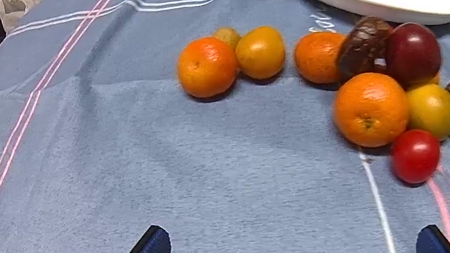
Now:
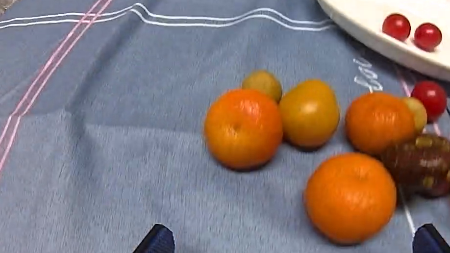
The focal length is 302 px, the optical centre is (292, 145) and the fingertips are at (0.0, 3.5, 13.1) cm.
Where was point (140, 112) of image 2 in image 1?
[133, 71]
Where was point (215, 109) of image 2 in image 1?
[182, 54]
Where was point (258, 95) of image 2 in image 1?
[216, 41]
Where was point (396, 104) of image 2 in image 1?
[332, 37]
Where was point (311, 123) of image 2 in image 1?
[259, 57]
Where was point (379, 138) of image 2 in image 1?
[316, 64]
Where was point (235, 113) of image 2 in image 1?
[196, 54]
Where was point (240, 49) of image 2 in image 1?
[213, 18]
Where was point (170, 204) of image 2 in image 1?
[151, 128]
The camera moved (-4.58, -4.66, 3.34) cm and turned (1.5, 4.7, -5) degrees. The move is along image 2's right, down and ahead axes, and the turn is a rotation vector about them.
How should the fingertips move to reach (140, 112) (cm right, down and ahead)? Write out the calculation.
Same point in image 1: (133, 71)
Lens distortion: too large to triangulate
Depth by eye ≈ 18.0 cm
Right of the camera ≈ -10.0 cm
Down from the camera ≈ -2.2 cm
Offset = (right, down, depth) − fingertips = (-10.0, -2.2, 18.0) − (0.0, 3.5, 13.1) = (-10.0, -5.7, 4.9) cm
Between the fingers? no
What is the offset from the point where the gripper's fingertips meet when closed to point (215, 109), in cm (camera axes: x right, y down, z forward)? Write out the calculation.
Same point in image 1: (182, 54)
Lens distortion: too large to triangulate
Depth by eye ≈ 15.7 cm
Right of the camera = (x − centre x) × depth ÷ focal length = (215 − 292) × 15.7 ÷ 302 = -4.0 cm
Down from the camera = (y − centre y) × depth ÷ focal length = (109 − 145) × 15.7 ÷ 302 = -1.9 cm
Offset = (right, down, depth) − fingertips = (-4.0, -1.9, 15.7) − (0.0, 3.5, 13.1) = (-4.0, -5.4, 2.6) cm
Between the fingers? no
